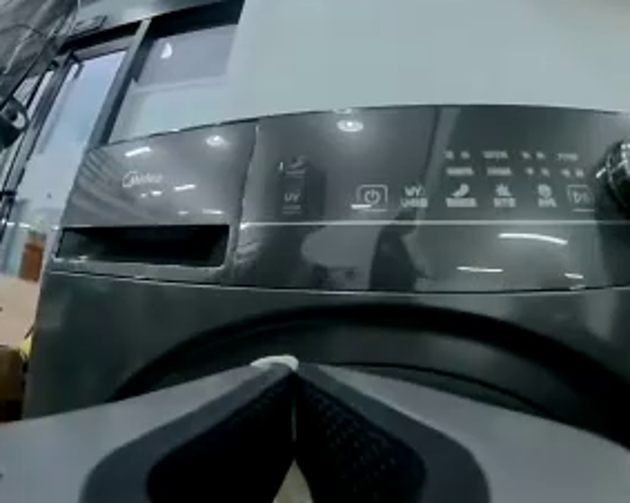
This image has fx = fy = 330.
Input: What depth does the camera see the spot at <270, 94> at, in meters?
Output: 1.215
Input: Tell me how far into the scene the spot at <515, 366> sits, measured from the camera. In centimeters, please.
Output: 18.5
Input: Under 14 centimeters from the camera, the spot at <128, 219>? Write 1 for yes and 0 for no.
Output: 0
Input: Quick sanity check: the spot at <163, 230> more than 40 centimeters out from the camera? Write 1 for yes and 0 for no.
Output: 0
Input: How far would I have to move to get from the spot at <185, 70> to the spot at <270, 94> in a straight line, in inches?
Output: 41.6
